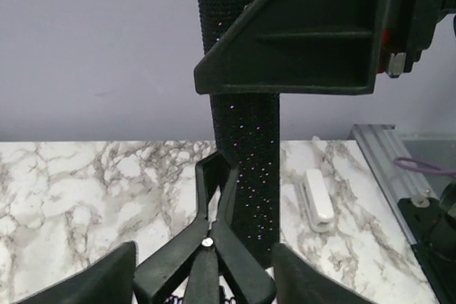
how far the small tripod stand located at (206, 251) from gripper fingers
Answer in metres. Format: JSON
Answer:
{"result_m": 0.019}
